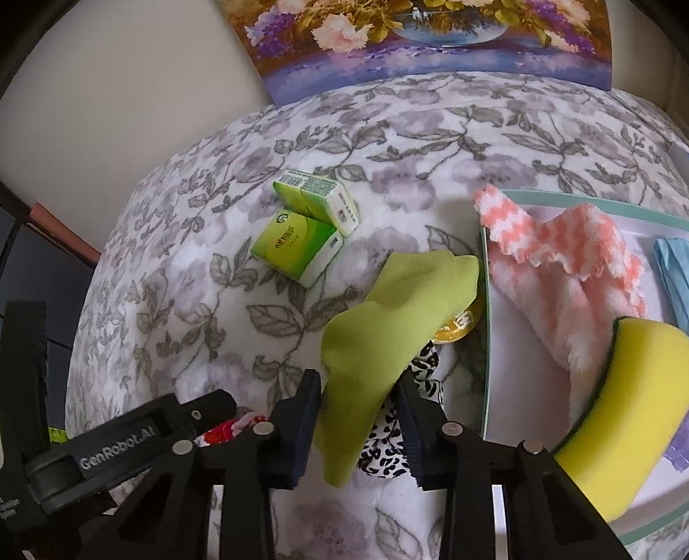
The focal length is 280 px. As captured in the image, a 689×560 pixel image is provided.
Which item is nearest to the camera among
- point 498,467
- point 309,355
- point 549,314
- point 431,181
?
point 498,467

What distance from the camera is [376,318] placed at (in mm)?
116

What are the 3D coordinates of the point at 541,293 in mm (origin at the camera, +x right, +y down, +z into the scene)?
(112, 5, 127)

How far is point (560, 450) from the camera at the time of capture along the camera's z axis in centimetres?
7.4

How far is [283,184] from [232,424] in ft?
0.608

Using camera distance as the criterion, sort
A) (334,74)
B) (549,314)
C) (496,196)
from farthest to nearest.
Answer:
(334,74) > (496,196) > (549,314)

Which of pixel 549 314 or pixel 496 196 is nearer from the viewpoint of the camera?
pixel 549 314

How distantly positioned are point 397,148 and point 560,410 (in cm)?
26.1

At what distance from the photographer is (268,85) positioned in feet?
1.223

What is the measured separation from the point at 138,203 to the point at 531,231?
0.716 meters

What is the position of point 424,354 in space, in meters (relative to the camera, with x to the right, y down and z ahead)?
(0.043, 0.039, 0.138)

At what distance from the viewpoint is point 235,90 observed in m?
0.428

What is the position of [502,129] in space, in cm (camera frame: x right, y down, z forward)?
(16.2, -16.3, 22.1)

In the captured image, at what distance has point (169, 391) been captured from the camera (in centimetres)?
21.8

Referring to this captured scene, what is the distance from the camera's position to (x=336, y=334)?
0.119 m

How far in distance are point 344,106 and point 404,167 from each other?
6.97 inches

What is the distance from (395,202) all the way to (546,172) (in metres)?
0.146

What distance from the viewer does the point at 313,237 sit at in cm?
20.1

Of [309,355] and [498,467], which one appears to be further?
[309,355]

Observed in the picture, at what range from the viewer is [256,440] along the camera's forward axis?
67 mm

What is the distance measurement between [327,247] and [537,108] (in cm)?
30.7

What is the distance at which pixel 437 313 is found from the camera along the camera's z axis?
0.395 feet

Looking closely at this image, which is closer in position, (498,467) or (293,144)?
(498,467)
